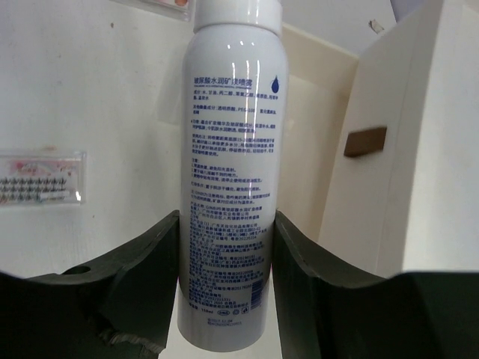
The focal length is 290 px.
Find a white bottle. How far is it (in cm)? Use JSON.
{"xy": [235, 85], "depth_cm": 10.4}
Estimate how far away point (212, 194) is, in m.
0.113
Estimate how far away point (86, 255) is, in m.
0.342
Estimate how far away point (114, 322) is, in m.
0.064
